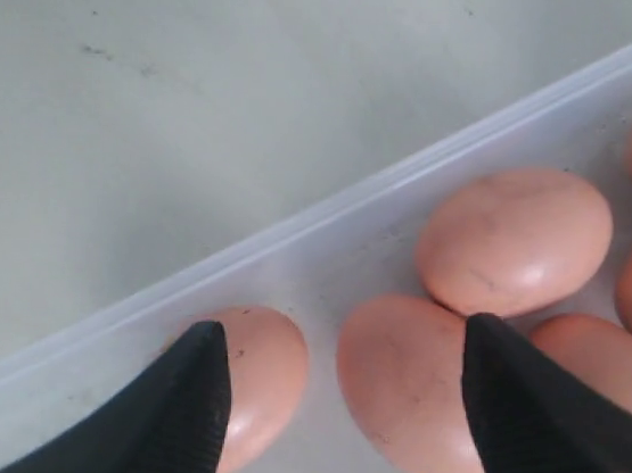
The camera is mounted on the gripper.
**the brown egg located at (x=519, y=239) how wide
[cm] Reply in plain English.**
Somewhere near 3.8 cm.

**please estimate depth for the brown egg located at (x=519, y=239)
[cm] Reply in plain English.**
Depth: 15.1 cm.

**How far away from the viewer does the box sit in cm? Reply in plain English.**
It's about 20.3 cm away.

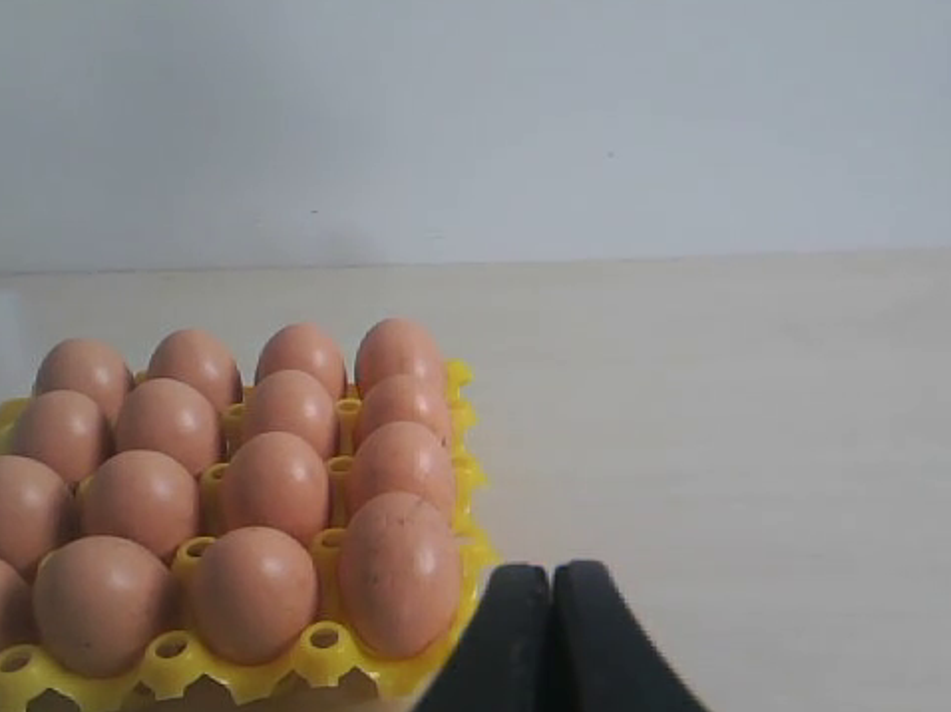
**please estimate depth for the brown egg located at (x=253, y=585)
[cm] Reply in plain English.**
Depth: 32.2 cm.

